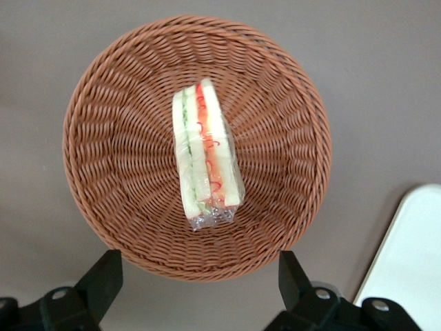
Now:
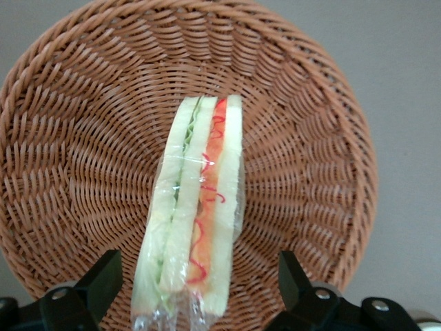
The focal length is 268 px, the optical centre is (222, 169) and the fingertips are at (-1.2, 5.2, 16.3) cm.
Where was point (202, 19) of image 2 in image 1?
[165, 39]
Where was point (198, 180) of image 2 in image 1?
[199, 138]
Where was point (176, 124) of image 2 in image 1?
[174, 112]
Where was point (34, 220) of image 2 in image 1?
[111, 213]
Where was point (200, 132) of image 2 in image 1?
[191, 110]
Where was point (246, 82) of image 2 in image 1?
[211, 67]
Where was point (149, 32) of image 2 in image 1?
[135, 61]
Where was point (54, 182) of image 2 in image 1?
[112, 185]
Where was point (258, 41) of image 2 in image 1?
[205, 37]
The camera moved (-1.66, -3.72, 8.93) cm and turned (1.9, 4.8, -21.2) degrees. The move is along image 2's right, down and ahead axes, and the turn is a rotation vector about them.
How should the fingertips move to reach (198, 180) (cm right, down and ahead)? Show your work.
In image 1: (199, 138)
Lens distortion: small
Corrected for the turn = (199, 138) rotated by (-1.9, -4.8, 21.2) degrees = (188, 136)
Parallax in y = 136 - 180 = -44 px
Pixels from centre = 136 - 169 = -33 px
Depth = (focal length × move down - pixels from centre × move ahead) / parallax = (268 × (-3.72) - (-33) × 8.93) / (-44) = (-996.96 - (-294.69)) / (-44) = -702.27 / (-44) = 16.0 cm
Right of the camera = (x - centre x) × depth / focal length = (198 - 222) × 16.0 / 268 = -1.4 cm
Down from the camera = (y - centre y) × depth / focal length = (180 - 169) × 16.0 / 268 = 0.7 cm
Offset = (right, down, depth) - fingertips = (-1.4, 0.7, 16.0) - (-1.2, 5.2, 16.3) = (-0.2, -4.5, -0.3) cm
Between the fingers? no
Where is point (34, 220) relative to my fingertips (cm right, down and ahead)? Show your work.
In image 1: (111, 213)
Lens distortion: small
Corrected for the turn = (111, 213) rotated by (-1.9, -4.8, 21.2) degrees = (73, 175)
Parallax in y = 175 - 220 = -45 px
Pixels from centre = 175 - 169 = 6 px
Depth = (focal length × move down - pixels from centre × move ahead) / parallax = (268 × (-3.72) - 6 × 8.93) / (-45) = (-996.96 - 53.58) / (-45) = -1050.54 / (-45) = 23.3 cm
Right of the camera ≈ -16.5 cm
Down from the camera ≈ 4.5 cm
Offset = (right, down, depth) - fingertips = (-16.5, 4.5, 23.3) - (-1.2, 5.2, 16.3) = (-15.3, -0.7, 7.0) cm
Between the fingers? no
